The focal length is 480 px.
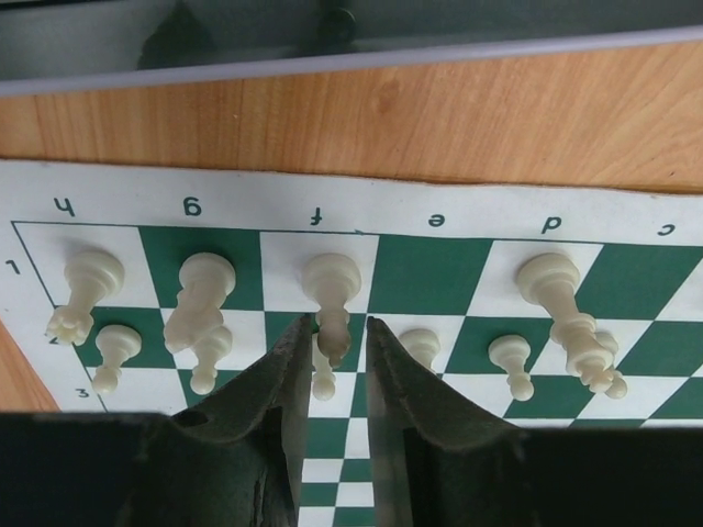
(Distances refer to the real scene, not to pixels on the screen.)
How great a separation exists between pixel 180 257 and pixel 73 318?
0.036 m

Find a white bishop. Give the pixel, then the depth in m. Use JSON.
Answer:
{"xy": [331, 288], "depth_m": 0.152}

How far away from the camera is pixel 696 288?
0.562 ft

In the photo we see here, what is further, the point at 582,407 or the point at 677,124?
the point at 582,407

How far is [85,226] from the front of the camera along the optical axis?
143 mm

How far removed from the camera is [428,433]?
63 millimetres

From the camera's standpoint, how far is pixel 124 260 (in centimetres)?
15.3

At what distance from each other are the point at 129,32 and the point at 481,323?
0.475 ft

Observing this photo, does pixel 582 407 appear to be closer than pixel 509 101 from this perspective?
No

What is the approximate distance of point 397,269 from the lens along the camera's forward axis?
159mm

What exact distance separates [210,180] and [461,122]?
0.071m

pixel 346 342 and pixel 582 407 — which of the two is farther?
pixel 582 407

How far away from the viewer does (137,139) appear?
125 millimetres

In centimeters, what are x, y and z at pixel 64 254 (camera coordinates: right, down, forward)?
(-9.2, -0.3, 14.9)

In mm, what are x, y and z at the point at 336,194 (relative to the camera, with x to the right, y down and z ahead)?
(-4, -20, 139)

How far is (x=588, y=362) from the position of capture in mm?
134

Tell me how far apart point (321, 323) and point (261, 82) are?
0.230 feet

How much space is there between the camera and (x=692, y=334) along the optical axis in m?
0.189

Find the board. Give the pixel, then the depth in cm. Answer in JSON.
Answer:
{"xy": [420, 258], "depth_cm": 15.7}
